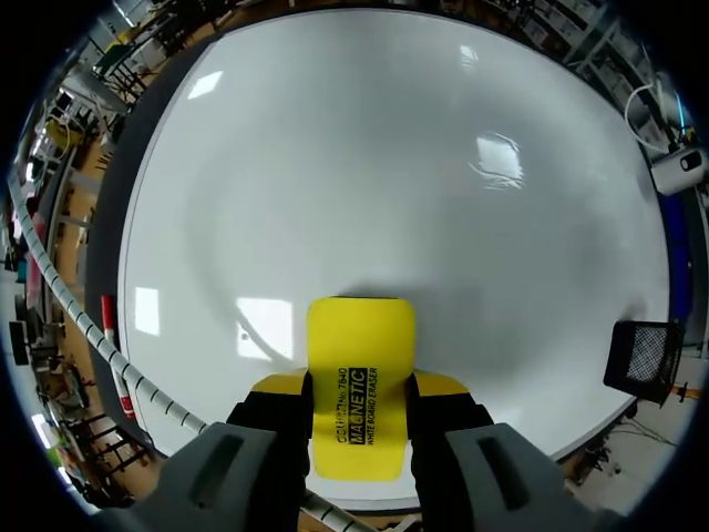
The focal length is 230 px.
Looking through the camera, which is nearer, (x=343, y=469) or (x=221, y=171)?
(x=343, y=469)

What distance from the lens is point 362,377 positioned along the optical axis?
0.299ft

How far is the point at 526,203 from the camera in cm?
14.1

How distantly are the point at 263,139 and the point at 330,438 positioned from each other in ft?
0.651

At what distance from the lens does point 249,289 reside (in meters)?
0.138

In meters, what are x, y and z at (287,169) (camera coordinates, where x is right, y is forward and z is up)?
(-0.050, 0.145, 0.071)

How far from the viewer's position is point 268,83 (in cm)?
15.5

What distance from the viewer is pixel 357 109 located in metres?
0.150

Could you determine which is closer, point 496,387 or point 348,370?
point 348,370

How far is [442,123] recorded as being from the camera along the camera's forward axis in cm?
14.8

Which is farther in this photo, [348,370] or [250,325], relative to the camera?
[250,325]

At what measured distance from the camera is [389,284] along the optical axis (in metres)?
0.137

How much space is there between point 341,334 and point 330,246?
0.062m

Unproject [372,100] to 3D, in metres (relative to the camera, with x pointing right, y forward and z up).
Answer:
(0.010, 0.151, 0.137)

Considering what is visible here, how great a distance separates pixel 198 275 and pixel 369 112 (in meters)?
0.175

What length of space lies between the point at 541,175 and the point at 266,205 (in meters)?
0.222

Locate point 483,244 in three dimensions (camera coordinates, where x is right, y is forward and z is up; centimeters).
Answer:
(8.2, 13.9, 1.8)

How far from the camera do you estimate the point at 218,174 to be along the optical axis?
14.6 cm

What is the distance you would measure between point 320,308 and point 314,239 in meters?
0.056

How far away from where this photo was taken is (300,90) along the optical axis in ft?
0.503

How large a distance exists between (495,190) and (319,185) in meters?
0.125
